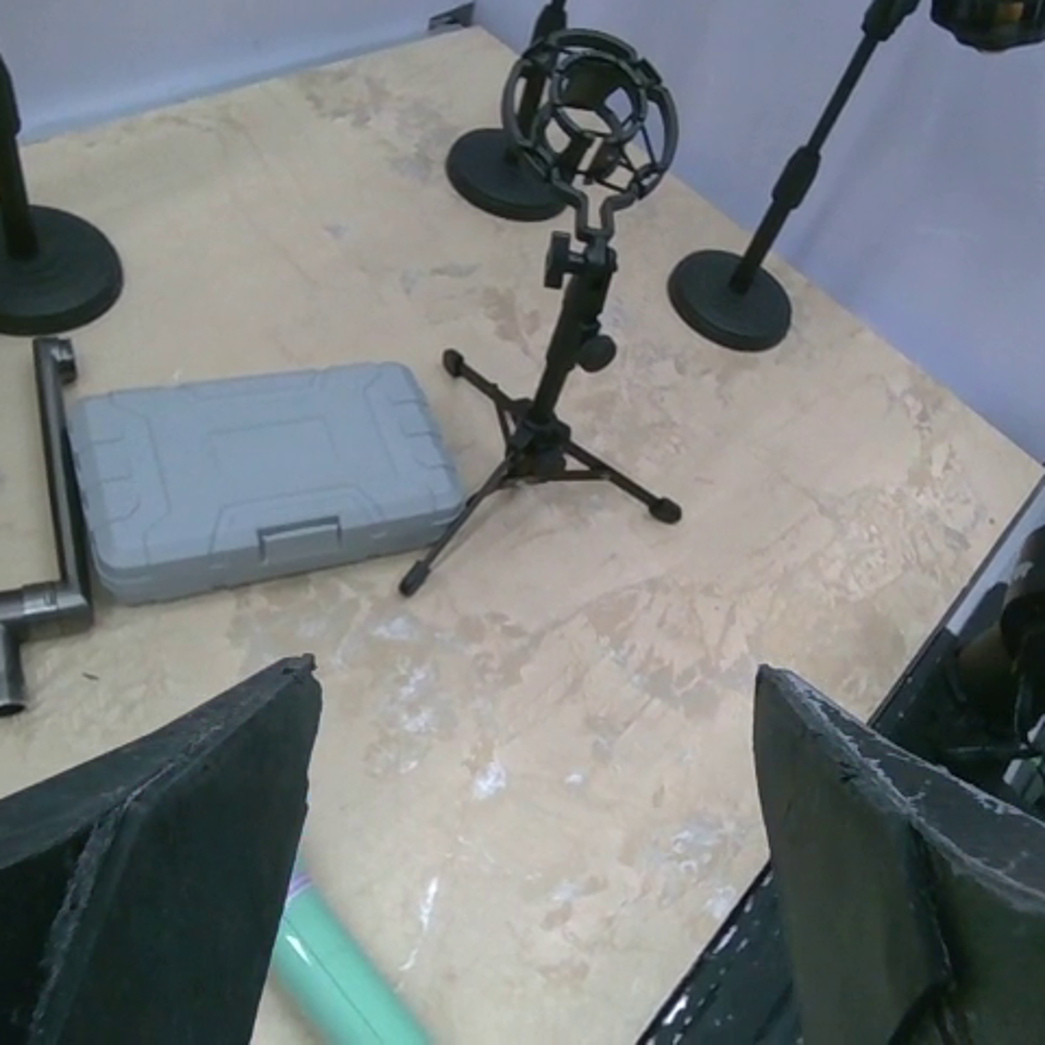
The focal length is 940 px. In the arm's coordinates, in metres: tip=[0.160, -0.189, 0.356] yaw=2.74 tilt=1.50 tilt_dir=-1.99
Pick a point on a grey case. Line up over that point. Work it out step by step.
Grey case: pixel (255, 477)
Where the gripper would land: (357, 1040)
Error right in the picture ≈ -0.096 m
Error up in the picture ≈ 0.260 m
Picture right, in the arm's axes = (cos(yaw), sin(yaw)) = (cos(2.74), sin(2.74)) = (-0.920, 0.391)
Picture up, in the arm's axes = (-sin(yaw), cos(yaw)) = (-0.391, -0.920)
Move = error right × picture right + error up × picture up = -0.096 × (-0.920, 0.391) + 0.260 × (-0.391, -0.920) = (-0.013, -0.277) m
Target = tip + move = (0.160, -0.189) + (-0.013, -0.277) = (0.147, -0.466) m
Distance to move = √((-0.013)² + (-0.277)²) = 0.277 m
Lined up already (within 0.02 m)? 0.277 ≥ 0.02, so no
